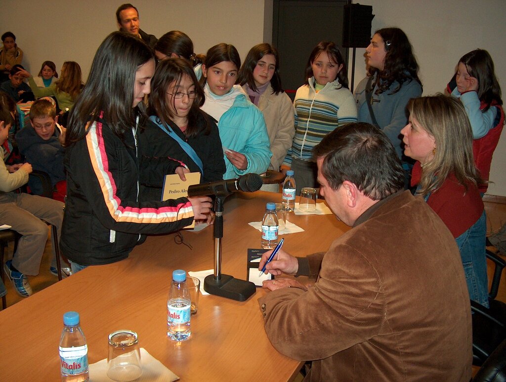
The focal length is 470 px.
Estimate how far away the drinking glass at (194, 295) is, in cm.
163.9
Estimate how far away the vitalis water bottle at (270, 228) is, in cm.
219.6
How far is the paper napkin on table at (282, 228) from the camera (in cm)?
248.2
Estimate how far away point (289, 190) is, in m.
2.830
